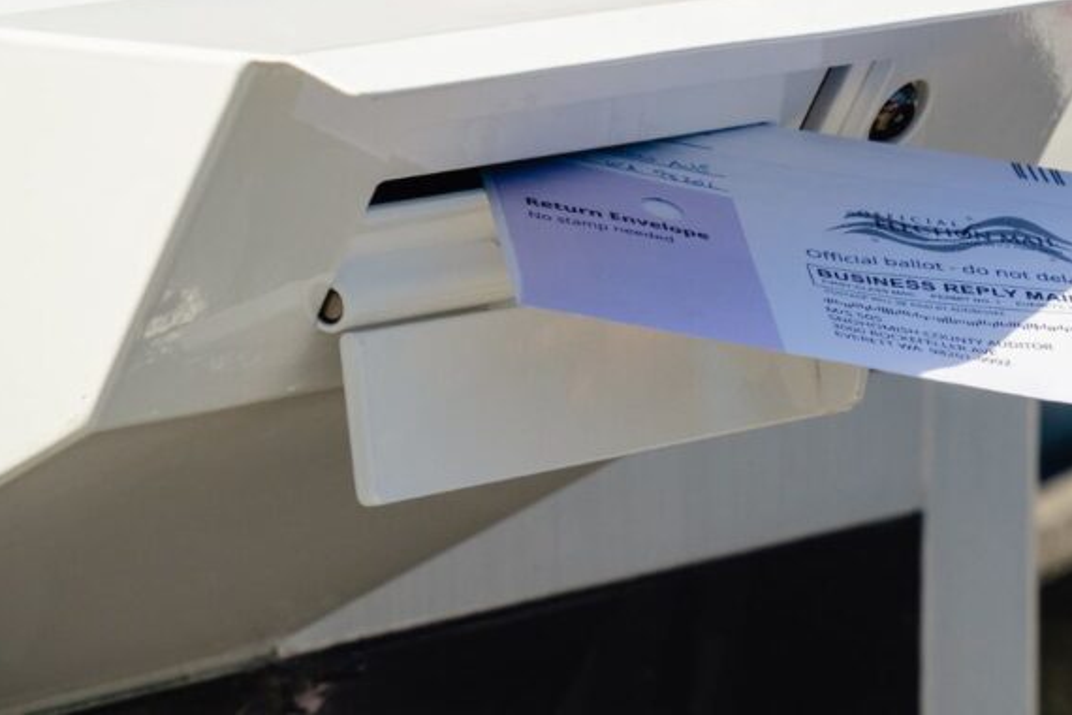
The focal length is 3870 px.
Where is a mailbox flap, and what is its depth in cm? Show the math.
Pixel: (551, 397)
Opposite edges: (348, 409), (864, 379)
Apparent size = √((864 − 348)² + (409 − 379)²) = 517 px
Actual size ≈ 13.4 cm
Depth = focal length × actual size ÷ apparent size = 3870 × 13.4 ÷ 517 = 100.3 cm
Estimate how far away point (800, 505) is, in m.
1.379
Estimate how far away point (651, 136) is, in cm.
99.6
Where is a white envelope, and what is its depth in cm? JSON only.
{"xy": [909, 268], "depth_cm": 98.7}
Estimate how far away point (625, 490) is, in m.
1.317
